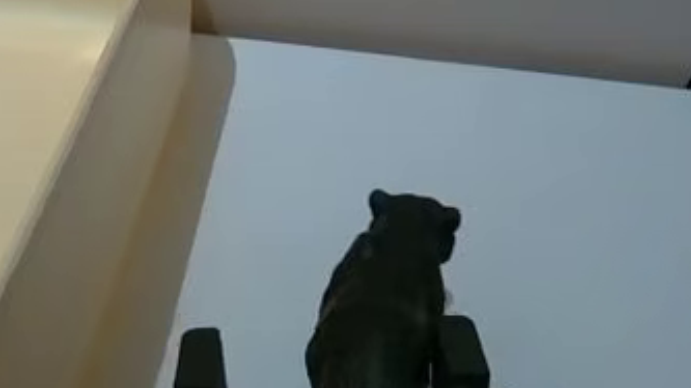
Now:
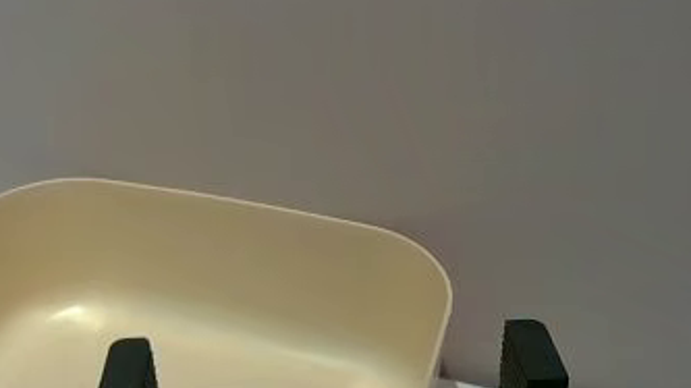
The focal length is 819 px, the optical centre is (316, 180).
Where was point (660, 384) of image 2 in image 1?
[490, 14]
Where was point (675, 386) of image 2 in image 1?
[508, 14]
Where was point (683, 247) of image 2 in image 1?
out of view
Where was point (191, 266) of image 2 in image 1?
out of view
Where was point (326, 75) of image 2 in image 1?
out of view
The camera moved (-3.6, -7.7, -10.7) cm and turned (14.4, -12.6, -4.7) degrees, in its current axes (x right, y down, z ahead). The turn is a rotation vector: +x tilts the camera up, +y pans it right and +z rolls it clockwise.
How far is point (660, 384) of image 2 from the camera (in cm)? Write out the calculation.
Same point in image 1: (490, 14)
Lens distortion: small
Corrected for the turn = (490, 14) rotated by (-14.4, 12.6, 4.7) degrees = (692, 241)
Disparity in y = 241 − 384 = -143 px
Pixels from centre = 241 − 180 = 61 px
Depth = (focal length × move down − pixels from centre × move ahead) ÷ disparity = (819 × (-7.7) − 61 × (-10.7)) ÷ (-143) = (-6306.3 − (-652.7)) ÷ (-143) = -5653.6 ÷ (-143) = 39.5 cm
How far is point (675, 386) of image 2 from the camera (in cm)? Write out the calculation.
Same point in image 1: (508, 14)
Lens distortion: small
Corrected for the turn = (508, 14) rotated by (-14.4, 12.6, 4.7) degrees = (713, 243)
Disparity in y = 243 − 386 = -143 px
Pixels from centre = 243 − 180 = 63 px
Depth = (focal length × move down − pixels from centre × move ahead) ÷ disparity = (819 × (-7.7) − 63 × (-10.7)) ÷ (-143) = (-6306.3 − (-674.1)) ÷ (-143) = -5632.2 ÷ (-143) = 39.4 cm
